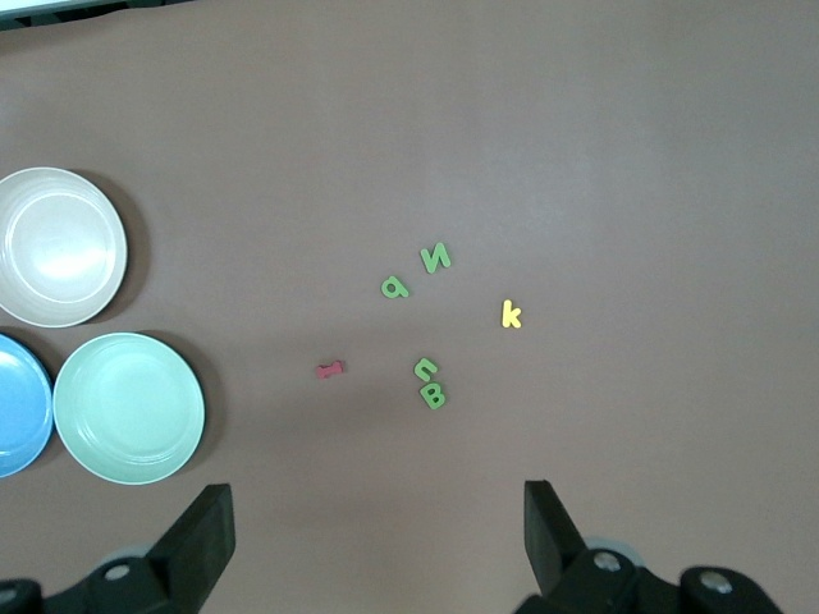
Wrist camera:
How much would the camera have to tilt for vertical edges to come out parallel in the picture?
Around 83°.
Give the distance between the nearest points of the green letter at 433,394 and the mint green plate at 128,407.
Around 0.275 meters.
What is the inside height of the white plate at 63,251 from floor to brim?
Around 0.014 meters.
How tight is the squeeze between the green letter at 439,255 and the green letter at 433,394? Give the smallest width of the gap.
Around 0.137 meters.
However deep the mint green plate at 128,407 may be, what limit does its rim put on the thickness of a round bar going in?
Around 0.184 meters.
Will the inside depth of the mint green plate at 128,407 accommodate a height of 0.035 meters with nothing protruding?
No.
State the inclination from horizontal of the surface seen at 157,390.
Around 1°.
